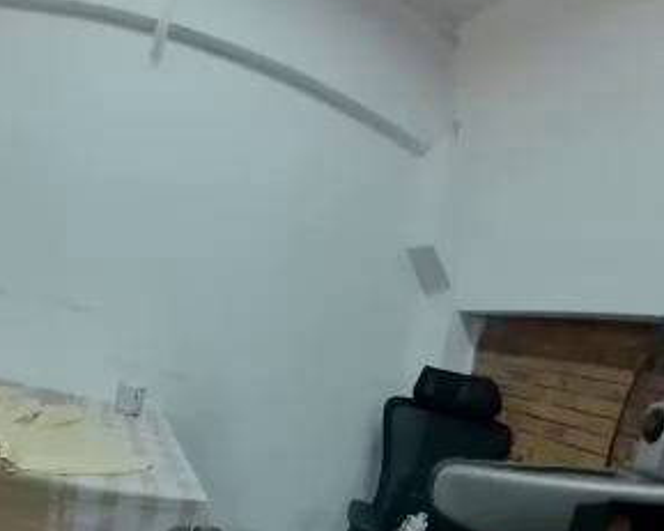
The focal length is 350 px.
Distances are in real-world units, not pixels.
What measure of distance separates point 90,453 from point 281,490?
3.073ft

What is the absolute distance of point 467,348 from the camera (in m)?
1.626

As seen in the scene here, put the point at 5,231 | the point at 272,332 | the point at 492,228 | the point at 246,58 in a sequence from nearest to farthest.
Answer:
the point at 5,231 < the point at 272,332 < the point at 246,58 < the point at 492,228

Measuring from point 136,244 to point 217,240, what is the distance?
10.87 inches

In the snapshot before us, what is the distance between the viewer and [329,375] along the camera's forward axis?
1.363 m

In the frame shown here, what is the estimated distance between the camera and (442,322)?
1.624 metres

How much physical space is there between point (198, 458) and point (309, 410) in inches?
18.52

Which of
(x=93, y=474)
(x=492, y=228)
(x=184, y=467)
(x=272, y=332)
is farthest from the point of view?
(x=492, y=228)

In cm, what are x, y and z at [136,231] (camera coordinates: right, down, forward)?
(-60.5, -14.0, 101.7)

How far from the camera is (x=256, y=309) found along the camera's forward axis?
3.992 feet

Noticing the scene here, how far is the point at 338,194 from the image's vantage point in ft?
4.882

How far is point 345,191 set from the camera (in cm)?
150.9

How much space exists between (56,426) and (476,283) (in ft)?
5.239

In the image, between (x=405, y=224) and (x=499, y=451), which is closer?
(x=499, y=451)

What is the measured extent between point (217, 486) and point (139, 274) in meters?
0.821

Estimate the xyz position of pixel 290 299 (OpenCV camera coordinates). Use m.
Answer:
(-0.147, 0.124, 1.300)

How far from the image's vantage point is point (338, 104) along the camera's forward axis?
1.556 metres

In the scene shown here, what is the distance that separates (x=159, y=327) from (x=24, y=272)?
1.580 feet

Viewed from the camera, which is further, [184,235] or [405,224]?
[405,224]

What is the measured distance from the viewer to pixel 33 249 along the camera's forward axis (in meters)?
0.818

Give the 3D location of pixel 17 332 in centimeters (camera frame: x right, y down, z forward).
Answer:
(-92.8, 15.2, 74.5)

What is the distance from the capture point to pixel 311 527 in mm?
1249

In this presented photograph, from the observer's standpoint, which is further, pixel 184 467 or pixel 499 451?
pixel 499 451
